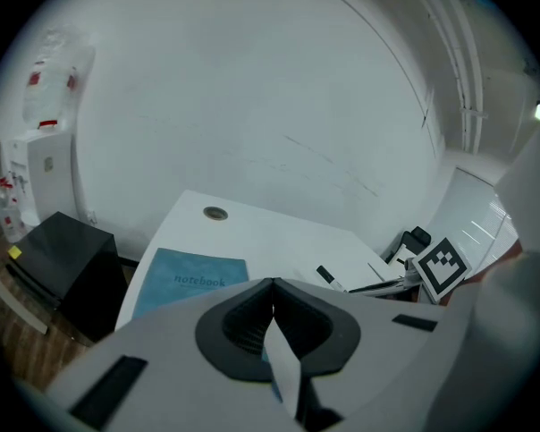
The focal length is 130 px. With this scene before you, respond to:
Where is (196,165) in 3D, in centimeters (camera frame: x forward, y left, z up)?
(54.5, 33.5, 23.0)

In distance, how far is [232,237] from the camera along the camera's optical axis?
0.30 meters

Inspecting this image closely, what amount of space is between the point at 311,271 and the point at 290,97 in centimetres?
71.5

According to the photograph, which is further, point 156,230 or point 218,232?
point 156,230

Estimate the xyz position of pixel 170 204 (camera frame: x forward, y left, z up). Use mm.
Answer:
(589, 502, 56)

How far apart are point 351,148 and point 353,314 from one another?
3.093ft

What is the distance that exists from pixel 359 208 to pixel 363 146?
50.6 cm

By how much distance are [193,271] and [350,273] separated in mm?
417

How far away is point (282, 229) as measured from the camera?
1.434 ft

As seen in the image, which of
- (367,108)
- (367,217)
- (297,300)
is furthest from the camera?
(367,217)

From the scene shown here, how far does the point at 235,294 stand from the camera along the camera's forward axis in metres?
0.08

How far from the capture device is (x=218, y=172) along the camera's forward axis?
0.59m

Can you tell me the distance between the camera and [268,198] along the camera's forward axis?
72.7 cm

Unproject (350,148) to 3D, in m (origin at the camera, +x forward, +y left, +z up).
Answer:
(0.712, -0.500, 0.417)

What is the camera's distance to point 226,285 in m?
0.18

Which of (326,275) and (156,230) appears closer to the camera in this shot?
(326,275)

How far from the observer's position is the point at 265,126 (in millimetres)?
546

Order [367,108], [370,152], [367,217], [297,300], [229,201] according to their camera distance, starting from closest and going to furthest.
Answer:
[297,300], [229,201], [367,108], [370,152], [367,217]

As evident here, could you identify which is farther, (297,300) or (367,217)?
(367,217)

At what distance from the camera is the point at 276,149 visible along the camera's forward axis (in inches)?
24.19

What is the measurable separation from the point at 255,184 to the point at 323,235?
1.330 feet

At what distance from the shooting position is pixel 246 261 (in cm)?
25.7

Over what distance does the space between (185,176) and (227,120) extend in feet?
1.04
